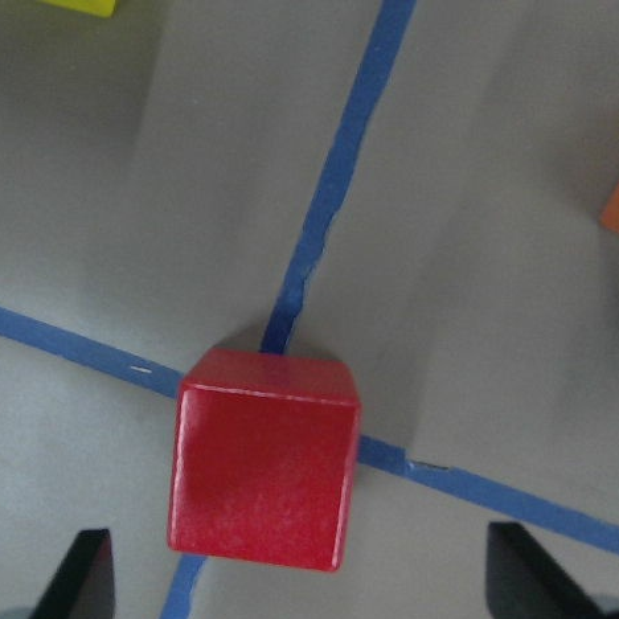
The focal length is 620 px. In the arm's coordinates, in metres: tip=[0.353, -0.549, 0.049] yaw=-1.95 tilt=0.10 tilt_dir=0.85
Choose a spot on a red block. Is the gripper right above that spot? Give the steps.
Red block: pixel (266, 442)
Going straight down, the gripper lands at: (295, 530)
Error right in the picture ≈ -0.006 m
Error up in the picture ≈ 0.024 m
Picture right, in the arm's axes = (cos(yaw), sin(yaw)) = (cos(-1.95), sin(-1.95)) = (-0.370, -0.929)
Picture up, in the arm's axes = (-sin(yaw), cos(yaw)) = (0.929, -0.370)
Move = error right * picture right + error up * picture up = -0.006 * (-0.370, -0.929) + 0.024 * (0.929, -0.370) = (0.025, -0.003) m
New position = tip + move = (0.353, -0.549) + (0.025, -0.003) = (0.378, -0.552) m
Length of the move = sqrt(0.025^2 + (-0.003)^2) = 0.025 m
Lined up (within 0.02 m)? 0.025 >= 0.02, so no
